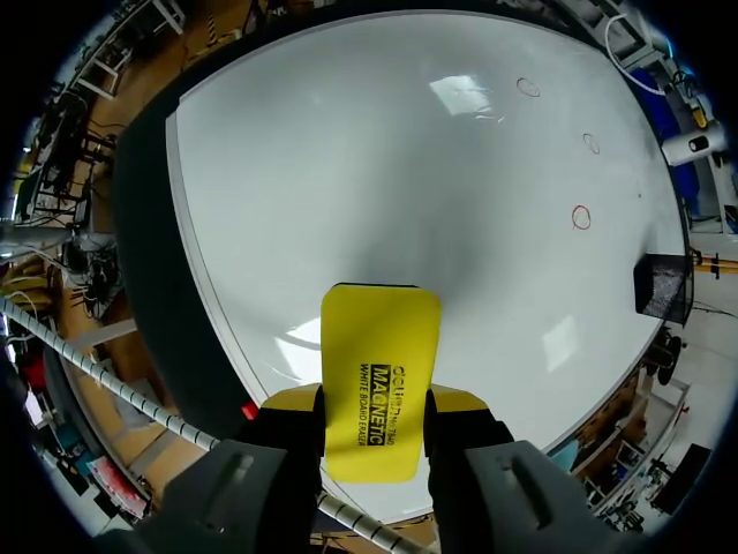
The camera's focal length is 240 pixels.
closest to cam between the point at x=247, y=304 and the yellow eraser at x=378, y=381?
Answer: the yellow eraser at x=378, y=381
How far apart, point to point, are the point at x=548, y=271 and the yellow eraser at x=378, y=381? A rough figure will do. Don't use digits.
Answer: seven inches
distance from camera to the point at x=209, y=114? A rough figure will do. Don't use digits.
Answer: six inches
Length of the straight line joining the point at x=556, y=135 and the point at x=209, y=114? A rough figure will do. Don't use digits.
Answer: fourteen inches
Between the point at x=358, y=368 and the point at x=548, y=271, which is nearer the lens?
Answer: the point at x=358, y=368
